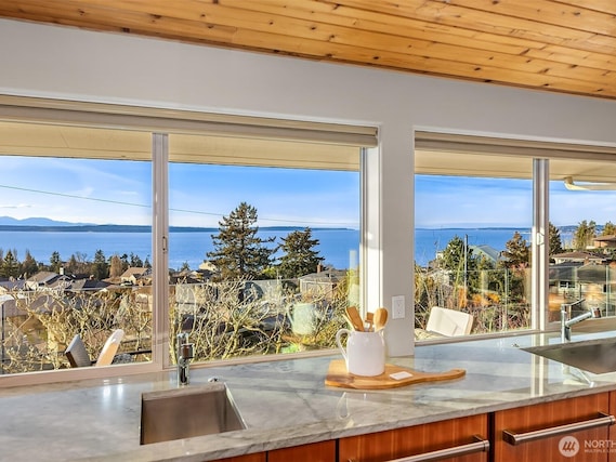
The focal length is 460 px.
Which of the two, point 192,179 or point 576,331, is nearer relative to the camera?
point 192,179

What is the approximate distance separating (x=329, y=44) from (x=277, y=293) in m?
1.10

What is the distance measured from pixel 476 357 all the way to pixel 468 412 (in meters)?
0.64

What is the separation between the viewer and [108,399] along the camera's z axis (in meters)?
1.61

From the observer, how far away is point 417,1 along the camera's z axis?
5.17 ft

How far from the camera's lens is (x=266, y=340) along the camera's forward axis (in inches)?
82.6

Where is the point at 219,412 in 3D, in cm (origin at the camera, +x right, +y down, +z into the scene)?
(-33, 68, 172)

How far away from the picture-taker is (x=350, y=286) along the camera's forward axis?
222 centimetres

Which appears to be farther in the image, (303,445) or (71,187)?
(71,187)

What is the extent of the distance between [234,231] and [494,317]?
1.53 m

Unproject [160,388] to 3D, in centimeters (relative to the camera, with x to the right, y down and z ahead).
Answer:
(-55, 59, 171)

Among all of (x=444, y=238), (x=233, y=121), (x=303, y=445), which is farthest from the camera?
(x=444, y=238)

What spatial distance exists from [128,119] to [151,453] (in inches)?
47.4

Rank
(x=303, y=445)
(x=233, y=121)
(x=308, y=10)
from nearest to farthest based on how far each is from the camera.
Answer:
1. (x=303, y=445)
2. (x=308, y=10)
3. (x=233, y=121)

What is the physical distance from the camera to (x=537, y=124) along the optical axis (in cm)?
239

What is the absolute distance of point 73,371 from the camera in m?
1.80

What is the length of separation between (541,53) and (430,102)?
502 mm

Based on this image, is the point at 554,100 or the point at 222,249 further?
the point at 554,100

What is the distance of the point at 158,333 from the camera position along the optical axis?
191 cm

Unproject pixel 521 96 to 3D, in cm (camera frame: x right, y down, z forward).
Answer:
(110, -70, 236)

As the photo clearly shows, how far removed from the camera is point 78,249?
1827 millimetres

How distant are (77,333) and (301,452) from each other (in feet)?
3.51

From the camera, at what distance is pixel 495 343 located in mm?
2332
